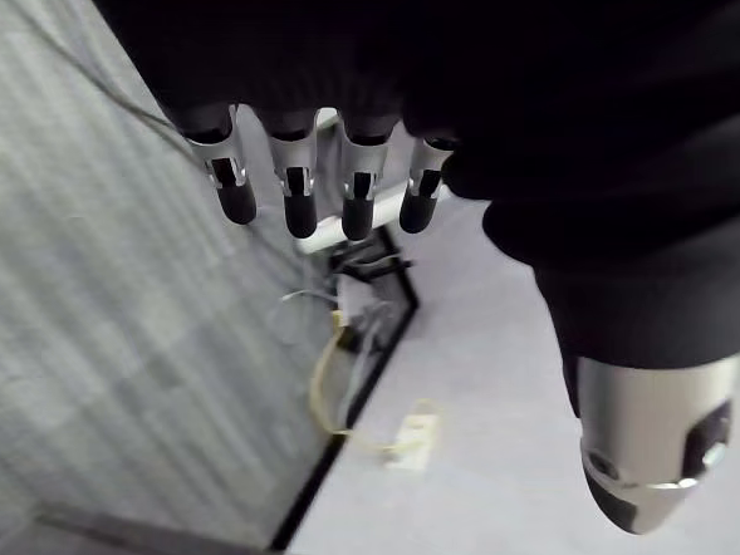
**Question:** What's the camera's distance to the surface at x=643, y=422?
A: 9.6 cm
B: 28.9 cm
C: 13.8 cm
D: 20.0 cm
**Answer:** A

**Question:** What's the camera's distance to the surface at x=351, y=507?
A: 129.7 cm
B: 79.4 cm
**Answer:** B

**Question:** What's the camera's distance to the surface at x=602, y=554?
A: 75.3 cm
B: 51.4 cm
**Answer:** B

